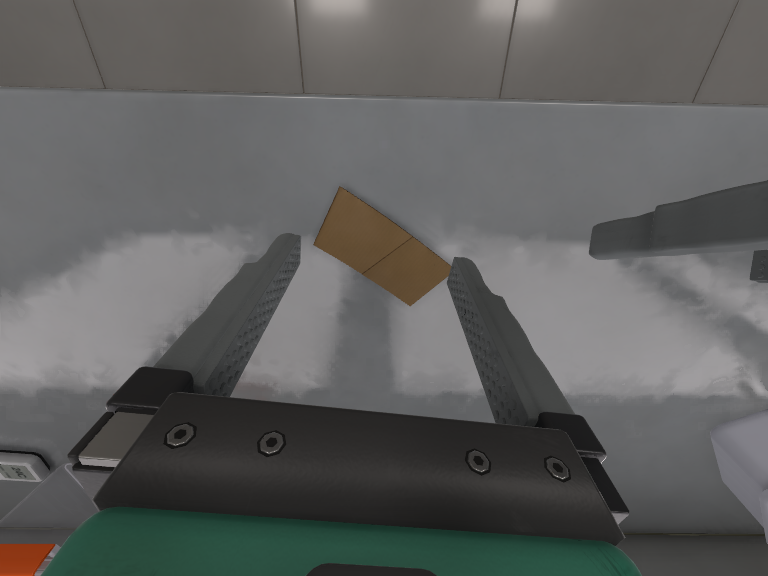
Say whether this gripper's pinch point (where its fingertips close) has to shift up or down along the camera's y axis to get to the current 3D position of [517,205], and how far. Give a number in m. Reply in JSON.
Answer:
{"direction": "up", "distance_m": 0.055}

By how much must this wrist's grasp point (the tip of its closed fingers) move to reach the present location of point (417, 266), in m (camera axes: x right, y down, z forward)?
(0.035, -0.005, 0.122)

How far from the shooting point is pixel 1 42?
0.888 metres

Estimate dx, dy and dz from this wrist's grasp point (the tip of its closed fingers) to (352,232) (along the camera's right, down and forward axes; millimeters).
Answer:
(-24, -34, 105)

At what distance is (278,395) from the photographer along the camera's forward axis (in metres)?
0.383

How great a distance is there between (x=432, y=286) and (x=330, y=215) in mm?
117

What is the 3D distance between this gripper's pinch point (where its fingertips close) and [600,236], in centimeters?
11.0

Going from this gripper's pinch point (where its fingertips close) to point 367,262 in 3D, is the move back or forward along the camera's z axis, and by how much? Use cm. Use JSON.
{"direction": "forward", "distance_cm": 12.0}

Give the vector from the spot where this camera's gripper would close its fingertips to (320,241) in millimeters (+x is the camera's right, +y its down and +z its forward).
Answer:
(-53, -26, 110)

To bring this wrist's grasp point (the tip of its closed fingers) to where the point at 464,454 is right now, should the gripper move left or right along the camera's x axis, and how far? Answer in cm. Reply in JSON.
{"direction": "right", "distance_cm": 1.9}

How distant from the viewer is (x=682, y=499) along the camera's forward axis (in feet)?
1.679

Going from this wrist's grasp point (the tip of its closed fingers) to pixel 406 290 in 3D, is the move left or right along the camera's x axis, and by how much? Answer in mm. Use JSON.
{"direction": "right", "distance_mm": 26}

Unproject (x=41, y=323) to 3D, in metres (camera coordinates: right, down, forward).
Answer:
(-0.361, 0.037, 0.327)

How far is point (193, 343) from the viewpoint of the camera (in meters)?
0.084

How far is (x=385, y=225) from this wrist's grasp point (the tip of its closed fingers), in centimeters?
10.9

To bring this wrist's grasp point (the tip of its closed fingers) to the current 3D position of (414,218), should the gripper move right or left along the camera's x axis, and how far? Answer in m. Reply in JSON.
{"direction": "right", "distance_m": 0.030}

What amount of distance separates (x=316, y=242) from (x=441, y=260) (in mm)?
115

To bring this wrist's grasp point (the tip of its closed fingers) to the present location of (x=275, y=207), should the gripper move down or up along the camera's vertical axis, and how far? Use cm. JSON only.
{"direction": "up", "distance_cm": 5.3}

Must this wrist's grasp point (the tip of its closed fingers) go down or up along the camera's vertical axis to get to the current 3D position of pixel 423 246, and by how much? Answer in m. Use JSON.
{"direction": "up", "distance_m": 0.022}

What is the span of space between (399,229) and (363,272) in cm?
5.4
